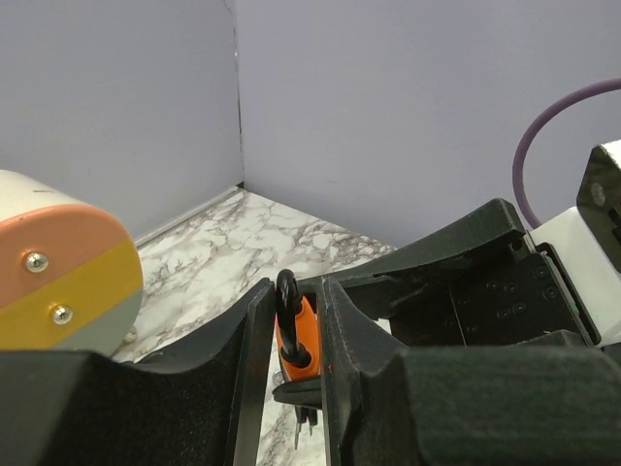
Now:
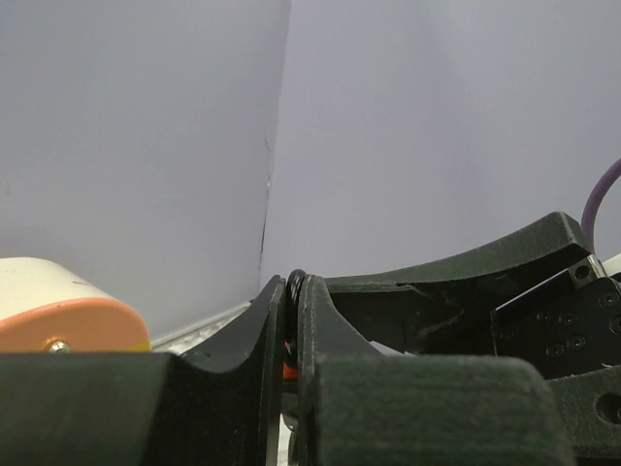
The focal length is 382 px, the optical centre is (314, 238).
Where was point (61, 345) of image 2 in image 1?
[37, 256]
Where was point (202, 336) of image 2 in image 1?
[193, 225]
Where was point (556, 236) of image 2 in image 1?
moved
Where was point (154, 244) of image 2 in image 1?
[121, 138]
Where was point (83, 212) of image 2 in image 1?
[30, 112]
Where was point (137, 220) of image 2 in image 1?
[95, 115]
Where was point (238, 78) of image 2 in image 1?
out of view
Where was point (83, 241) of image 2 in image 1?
[42, 144]
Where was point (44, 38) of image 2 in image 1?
out of view
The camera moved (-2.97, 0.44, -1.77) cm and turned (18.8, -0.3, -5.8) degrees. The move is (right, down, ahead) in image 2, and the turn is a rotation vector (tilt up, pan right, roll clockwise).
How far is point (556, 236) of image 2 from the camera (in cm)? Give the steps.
In image 1: it moved, so can't triangulate
Depth by eye: about 13.9 cm
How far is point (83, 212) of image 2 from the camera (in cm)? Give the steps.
In image 1: (30, 112)
Lens distortion: small
Without the rotation = (30, 112) rotated by (-18.8, 0.3, 5.8) degrees = (57, 216)
Disparity in x = 57 - 83 = -26 px
Pixels from centre = 57 - 314 = -257 px
Depth = (focal length * move right - pixels from centre * move ahead) / disparity = (382 * (-2.97) - (-257) * (-1.77)) / (-26) = (-1134.54 - 454.89) / (-26) = -1589.43 / (-26) = 61.1 cm
